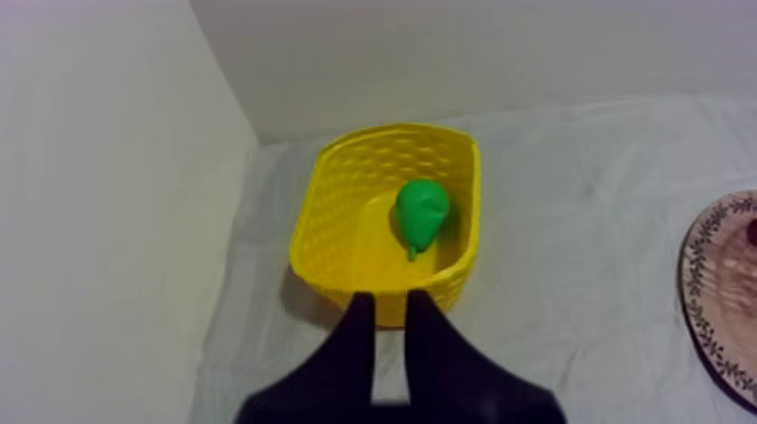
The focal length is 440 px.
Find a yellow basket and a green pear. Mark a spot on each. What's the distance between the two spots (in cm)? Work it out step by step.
Yellow basket: pixel (337, 226), depth ≈ 55.3 cm
Green pear: pixel (420, 212), depth ≈ 53.3 cm
Gap across the image ≈ 10.5 cm
Depth gap = 55.3 − 53.3 = 2.0 cm
Straight-line distance = √(gap across the image² + depth gap²) = √(10.5² + 2.0²) = 10.7 cm
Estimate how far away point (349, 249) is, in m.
0.565
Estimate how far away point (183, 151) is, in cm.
54.1
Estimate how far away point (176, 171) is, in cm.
52.0
